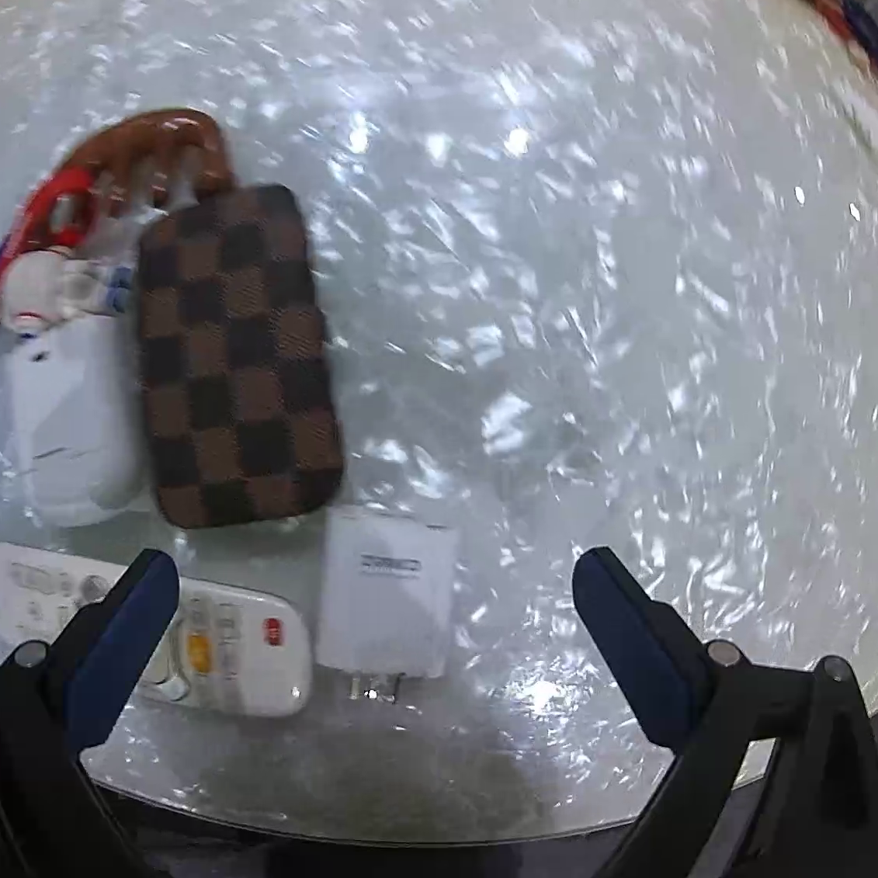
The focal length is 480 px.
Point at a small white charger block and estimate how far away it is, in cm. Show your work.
Location: (405, 553)
Endpoints: (323, 587), (451, 599)
Span in pixels = √((451 - 323)² + (599 - 587)²) = 129 px
Physical span ≈ 4.1 cm
Distance = focal length × physical span / span in pixels = 480 × 4.1 / 129 = 15.3 cm
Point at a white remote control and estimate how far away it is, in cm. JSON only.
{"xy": [233, 651], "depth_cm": 12.5}
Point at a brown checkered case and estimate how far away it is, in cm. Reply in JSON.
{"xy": [241, 423], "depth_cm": 13.1}
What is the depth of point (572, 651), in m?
0.14
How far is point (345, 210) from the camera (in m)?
0.16
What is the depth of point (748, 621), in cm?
13.2
